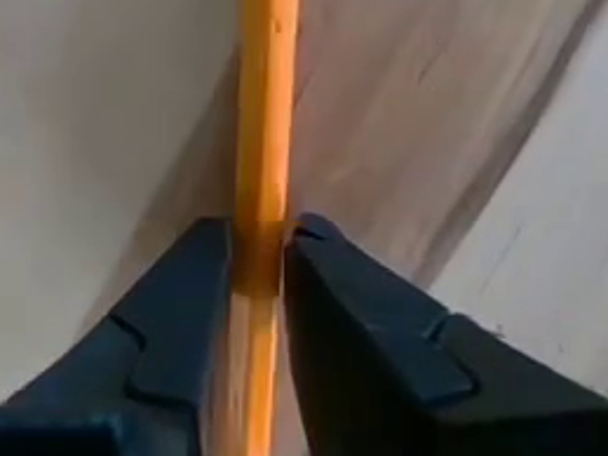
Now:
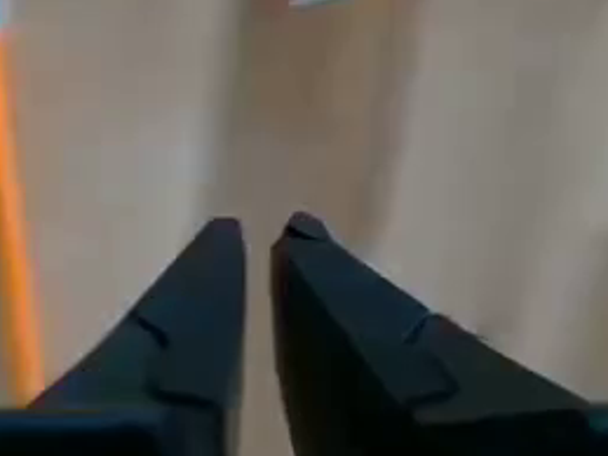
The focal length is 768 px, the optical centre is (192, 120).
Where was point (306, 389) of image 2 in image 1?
on the gripper
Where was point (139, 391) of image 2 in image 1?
on the gripper
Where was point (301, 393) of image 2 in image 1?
on the gripper
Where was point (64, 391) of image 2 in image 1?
on the gripper
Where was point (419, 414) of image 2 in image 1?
on the gripper
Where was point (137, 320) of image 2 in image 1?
on the gripper
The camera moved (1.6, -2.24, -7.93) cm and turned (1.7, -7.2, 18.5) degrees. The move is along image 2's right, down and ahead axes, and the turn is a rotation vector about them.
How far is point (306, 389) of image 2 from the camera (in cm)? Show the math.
Match in image 1: it moves with the camera, so can't triangulate
Estimated depth ≈ 8.5 cm
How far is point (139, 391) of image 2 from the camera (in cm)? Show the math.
Match in image 1: it moves with the camera, so can't triangulate
Estimated depth ≈ 6.0 cm
